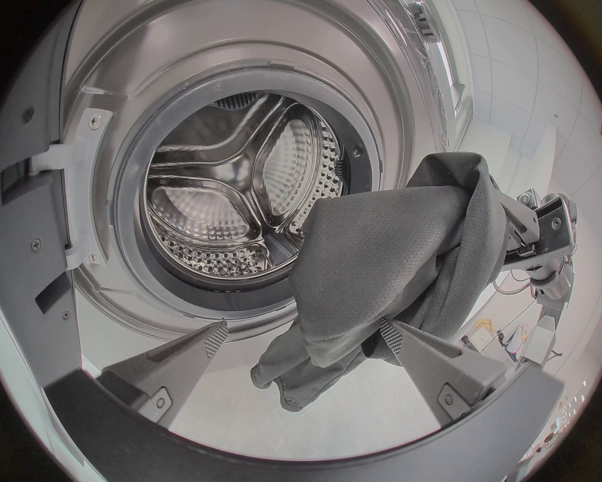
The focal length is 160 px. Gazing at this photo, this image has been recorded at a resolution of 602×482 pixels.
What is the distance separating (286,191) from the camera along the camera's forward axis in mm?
498

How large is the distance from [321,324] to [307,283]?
0.019m

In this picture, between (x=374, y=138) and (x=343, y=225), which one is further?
(x=374, y=138)

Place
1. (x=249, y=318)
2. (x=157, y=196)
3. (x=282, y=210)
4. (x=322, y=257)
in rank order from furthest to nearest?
1. (x=282, y=210)
2. (x=157, y=196)
3. (x=249, y=318)
4. (x=322, y=257)

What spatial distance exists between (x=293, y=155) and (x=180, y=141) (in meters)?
0.294

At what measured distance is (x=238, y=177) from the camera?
1.244ft

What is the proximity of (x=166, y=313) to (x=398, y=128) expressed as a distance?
38.1 cm

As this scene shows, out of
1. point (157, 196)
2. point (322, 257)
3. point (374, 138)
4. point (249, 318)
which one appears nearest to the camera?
point (322, 257)

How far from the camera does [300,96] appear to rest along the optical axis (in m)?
0.102

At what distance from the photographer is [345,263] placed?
6.9 centimetres

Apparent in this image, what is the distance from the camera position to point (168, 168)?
11.24 inches

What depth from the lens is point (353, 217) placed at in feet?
0.243

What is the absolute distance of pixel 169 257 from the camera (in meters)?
0.190

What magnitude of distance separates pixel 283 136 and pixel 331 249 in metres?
0.421

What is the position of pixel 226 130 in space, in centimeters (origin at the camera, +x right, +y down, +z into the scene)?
(-16.5, -24.8, 30.2)

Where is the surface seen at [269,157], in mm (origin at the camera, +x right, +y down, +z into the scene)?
(-78, -216, 389)

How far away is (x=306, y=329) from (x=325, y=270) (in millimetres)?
29

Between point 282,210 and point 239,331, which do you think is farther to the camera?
point 282,210

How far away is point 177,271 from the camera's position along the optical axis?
196mm

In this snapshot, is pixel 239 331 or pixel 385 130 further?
pixel 239 331

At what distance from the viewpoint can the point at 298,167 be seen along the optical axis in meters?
0.465

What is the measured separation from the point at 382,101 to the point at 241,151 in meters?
0.310

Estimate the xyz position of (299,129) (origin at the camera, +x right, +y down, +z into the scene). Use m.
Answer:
(0.000, -0.299, 0.386)
